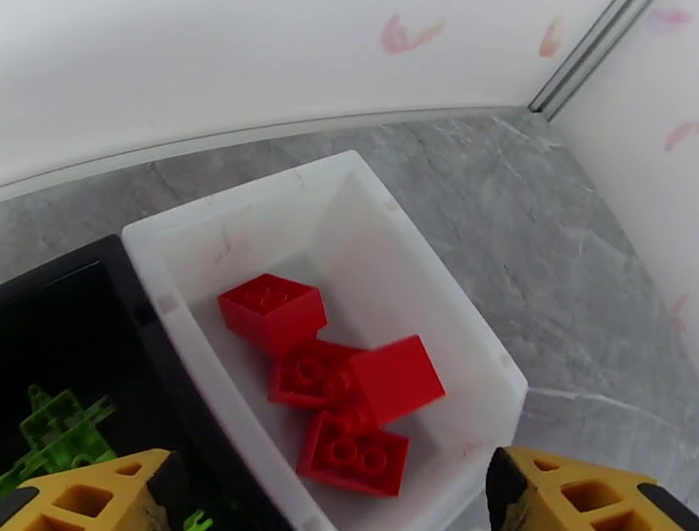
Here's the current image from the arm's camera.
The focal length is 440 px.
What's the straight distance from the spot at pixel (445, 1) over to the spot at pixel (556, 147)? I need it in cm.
26.2
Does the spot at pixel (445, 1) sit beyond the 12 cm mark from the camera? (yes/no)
Yes
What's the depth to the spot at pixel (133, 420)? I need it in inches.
6.7
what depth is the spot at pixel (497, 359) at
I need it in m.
0.183
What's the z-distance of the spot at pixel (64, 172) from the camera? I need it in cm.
23.2
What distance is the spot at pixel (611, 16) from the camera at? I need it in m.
0.399
